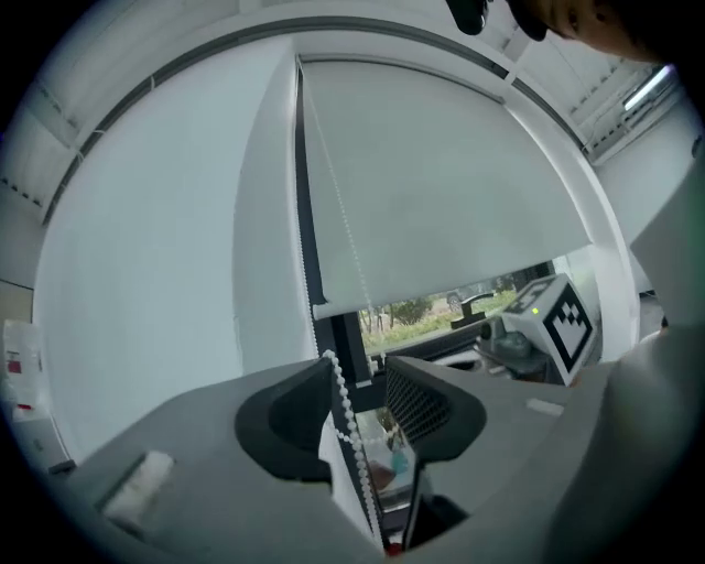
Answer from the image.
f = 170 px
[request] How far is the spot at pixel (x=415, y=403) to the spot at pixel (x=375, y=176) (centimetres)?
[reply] 36.9 cm
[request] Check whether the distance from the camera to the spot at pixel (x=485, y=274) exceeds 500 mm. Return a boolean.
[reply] false
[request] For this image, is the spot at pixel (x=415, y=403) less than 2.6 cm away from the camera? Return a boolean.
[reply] false
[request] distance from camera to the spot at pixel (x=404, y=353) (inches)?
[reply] 13.2 in
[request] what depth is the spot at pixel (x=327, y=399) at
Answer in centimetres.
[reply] 8.7 cm
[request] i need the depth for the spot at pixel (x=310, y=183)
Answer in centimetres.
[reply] 30.9 cm
